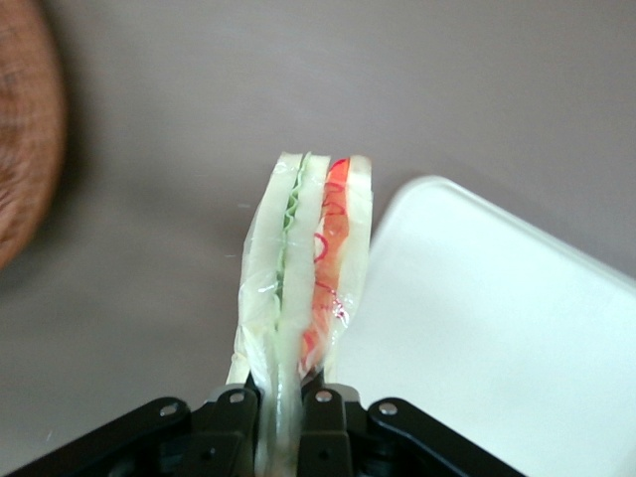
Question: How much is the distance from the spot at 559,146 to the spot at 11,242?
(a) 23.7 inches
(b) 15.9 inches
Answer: b

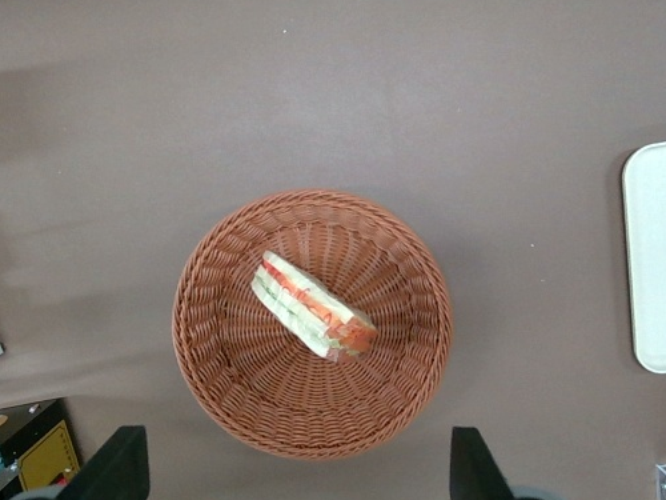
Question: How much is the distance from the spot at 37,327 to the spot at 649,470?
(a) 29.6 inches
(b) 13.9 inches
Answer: a

